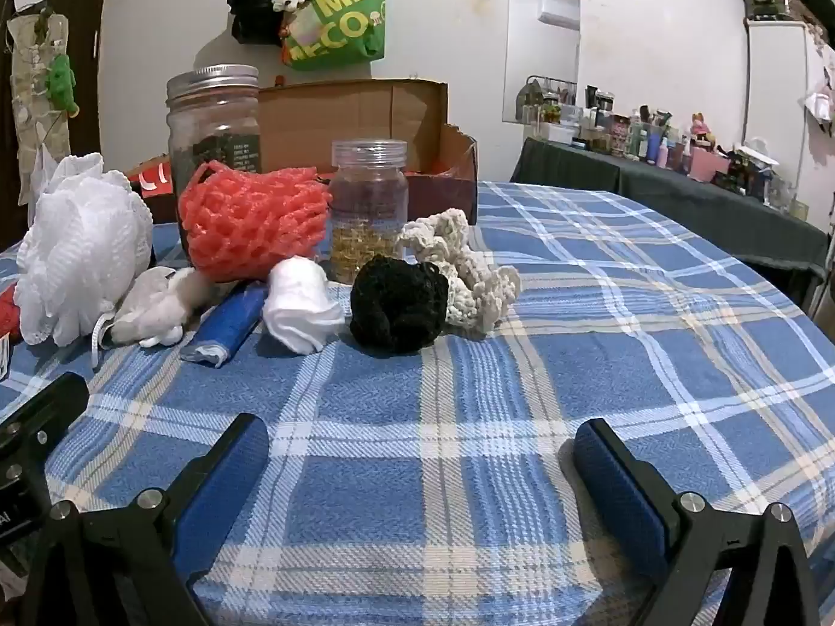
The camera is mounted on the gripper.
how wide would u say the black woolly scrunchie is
about 3.9 cm
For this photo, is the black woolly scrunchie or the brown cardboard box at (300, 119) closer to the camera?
the black woolly scrunchie
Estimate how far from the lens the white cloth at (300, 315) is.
about 14.0 cm
